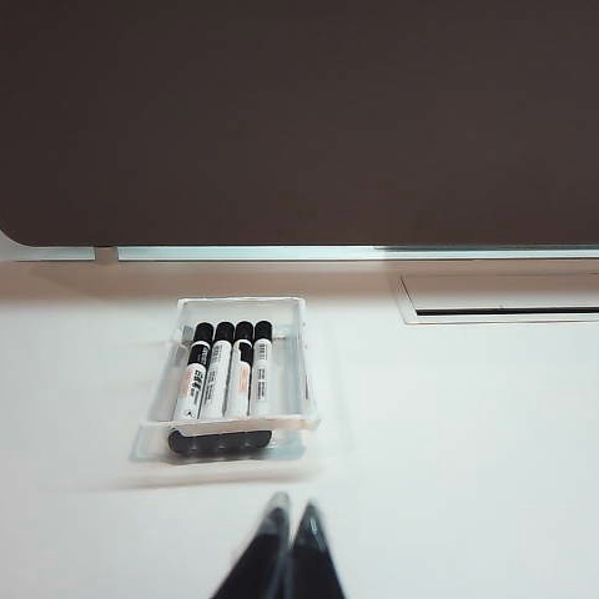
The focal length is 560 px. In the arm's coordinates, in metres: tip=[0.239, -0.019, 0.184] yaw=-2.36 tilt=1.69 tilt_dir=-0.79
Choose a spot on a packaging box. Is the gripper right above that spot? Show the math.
Packaging box: pixel (298, 361)
Going straight down, the gripper lands: below the image
Error right in the image ≈ -0.027 m
Error up in the image ≈ 0.298 m
Image right, in the arm's axes = (cos(yaw), sin(yaw)) = (cos(-2.36), sin(-2.36)) = (-0.710, -0.704)
Image up, in the arm's axes = (-sin(yaw), cos(yaw)) = (0.704, -0.710)
Move = error right * image right + error up * image up = -0.027 * (-0.710, -0.704) + 0.298 * (0.704, -0.710) = (0.229, -0.193) m
Goal = tip + move = (0.239, -0.019) + (0.229, -0.193) = (0.468, -0.212) m
Distance to move = sqrt(0.229^2 + (-0.193)^2) = 0.299 m
Lined up (within 0.02 m)? 0.299 >= 0.02, so no
